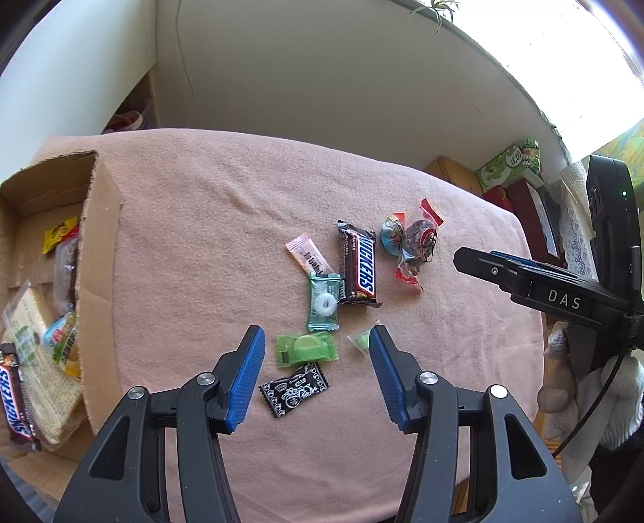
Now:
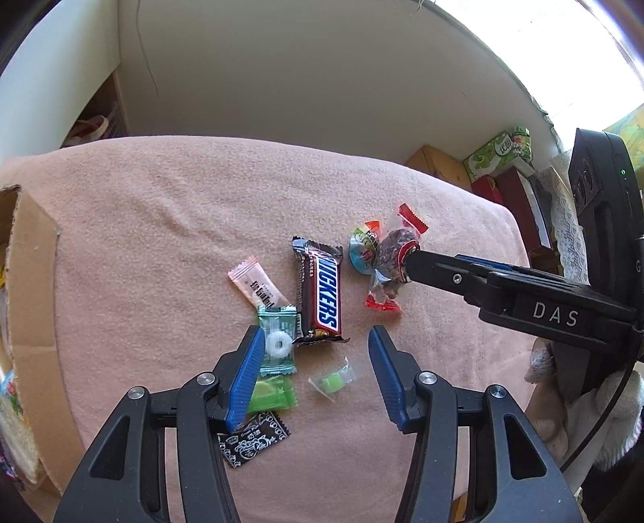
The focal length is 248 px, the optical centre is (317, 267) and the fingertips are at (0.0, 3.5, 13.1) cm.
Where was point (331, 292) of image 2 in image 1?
[368, 263]
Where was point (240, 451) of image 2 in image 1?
[286, 398]
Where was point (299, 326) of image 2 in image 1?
[342, 290]
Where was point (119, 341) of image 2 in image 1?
[182, 297]
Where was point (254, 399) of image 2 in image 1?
[303, 350]
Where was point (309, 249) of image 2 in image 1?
[350, 230]
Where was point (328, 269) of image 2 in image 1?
[366, 245]
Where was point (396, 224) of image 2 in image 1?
[418, 215]
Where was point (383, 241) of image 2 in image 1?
[408, 228]
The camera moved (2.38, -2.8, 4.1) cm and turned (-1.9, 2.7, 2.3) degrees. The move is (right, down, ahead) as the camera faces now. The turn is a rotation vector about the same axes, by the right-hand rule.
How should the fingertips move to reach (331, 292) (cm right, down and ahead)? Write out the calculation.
Same point in image 1: (368, 263)
Lens distortion: small
With the camera's turn undone = (368, 263) rotated by (1.9, -2.7, -2.3) degrees = (356, 253)
Shift in y = 253 - 292 = -39 px
Pixels from centre = 253 - 267 = -14 px
Depth = (focal length × move down - pixels from centre × move ahead) / shift = (248 × (-2.8) - (-14) × 4.1) / (-39) = (-694.4 - (-57.4)) / (-39) = -637 / (-39) = 16.3 cm
Right of the camera = (x - centre x) × depth / focal length = (331 - 317) × 16.3 / 248 = 0.9 cm
Down from the camera = (y - centre y) × depth / focal length = (292 - 267) × 16.3 / 248 = 1.6 cm
Offset = (right, down, depth) - fingertips = (0.9, 1.6, 16.3) - (0.0, 3.5, 13.1) = (0.9, -1.9, 3.2) cm
Between the fingers? no
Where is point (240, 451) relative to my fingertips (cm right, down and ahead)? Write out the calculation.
Same point in image 1: (286, 398)
Lens distortion: too large to triangulate
Estimated depth ≈ 12.2 cm
Right of the camera ≈ -5.0 cm
Down from the camera ≈ 11.9 cm
Offset = (right, down, depth) - fingertips = (-5.0, 11.9, 12.2) - (0.0, 3.5, 13.1) = (-5.0, 8.4, -0.9) cm
Between the fingers? no
